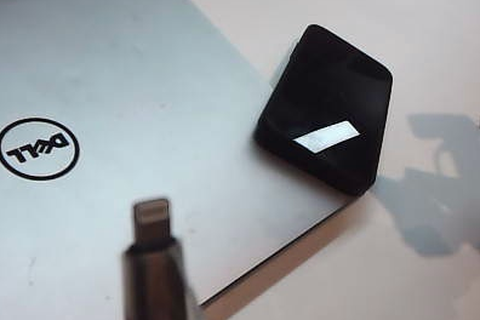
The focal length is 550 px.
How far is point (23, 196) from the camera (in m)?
0.26
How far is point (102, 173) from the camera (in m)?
0.29
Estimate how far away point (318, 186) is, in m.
0.33
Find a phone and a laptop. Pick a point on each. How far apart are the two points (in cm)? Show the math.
Phone: at (323, 120), depth: about 35.5 cm
Laptop: at (5, 124), depth: about 28.5 cm
Offset across the image: about 17.7 cm
Depth offset = 35.5 - 28.5 = 7.0 cm
Distance = sqrt(offset across the image^2 + depth offset^2) = sqrt(17.7^2 + 7.0^2) = 19.0 cm
